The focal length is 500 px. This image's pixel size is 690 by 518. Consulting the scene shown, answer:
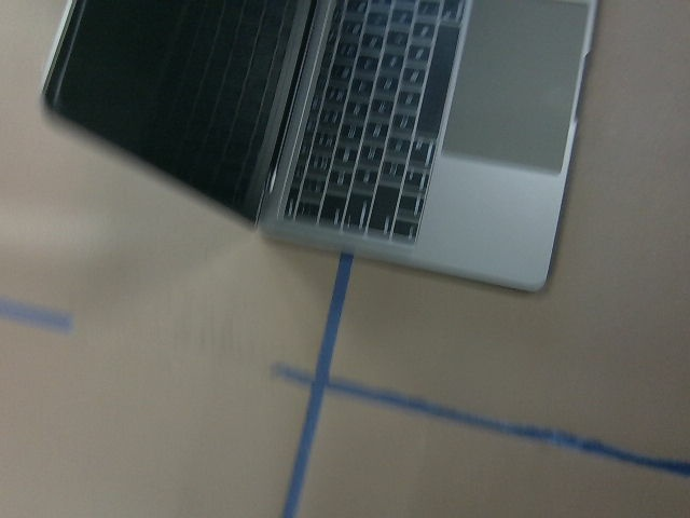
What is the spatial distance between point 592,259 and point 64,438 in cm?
41.6

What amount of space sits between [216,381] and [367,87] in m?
0.253

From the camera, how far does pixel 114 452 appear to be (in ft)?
1.246

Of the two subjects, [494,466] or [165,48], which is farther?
[494,466]

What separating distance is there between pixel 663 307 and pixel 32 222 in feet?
1.604

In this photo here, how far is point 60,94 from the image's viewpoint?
225mm

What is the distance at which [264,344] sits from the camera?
0.376 metres

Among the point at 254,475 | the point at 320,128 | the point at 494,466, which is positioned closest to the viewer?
the point at 494,466

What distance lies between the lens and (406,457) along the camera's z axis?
1.149ft

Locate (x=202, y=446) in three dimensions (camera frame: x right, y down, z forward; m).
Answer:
(-0.106, 0.136, 0.371)

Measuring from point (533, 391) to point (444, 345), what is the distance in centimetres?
6.6

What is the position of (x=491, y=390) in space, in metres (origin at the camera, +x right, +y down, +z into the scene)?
(0.101, 0.089, 0.348)

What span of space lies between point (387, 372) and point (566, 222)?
0.547 ft

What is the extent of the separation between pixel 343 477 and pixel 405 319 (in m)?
0.119

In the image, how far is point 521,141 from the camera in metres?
0.370

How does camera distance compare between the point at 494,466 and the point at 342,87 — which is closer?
the point at 494,466

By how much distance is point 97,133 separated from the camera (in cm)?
24.6

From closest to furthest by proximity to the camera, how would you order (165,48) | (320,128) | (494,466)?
(165,48) → (494,466) → (320,128)

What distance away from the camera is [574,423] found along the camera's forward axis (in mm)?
338

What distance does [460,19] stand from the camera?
390 millimetres

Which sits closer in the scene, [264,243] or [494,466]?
[494,466]

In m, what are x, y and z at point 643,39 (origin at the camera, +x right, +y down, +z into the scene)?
(0.221, -0.165, 0.370)

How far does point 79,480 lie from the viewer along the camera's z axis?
381 millimetres
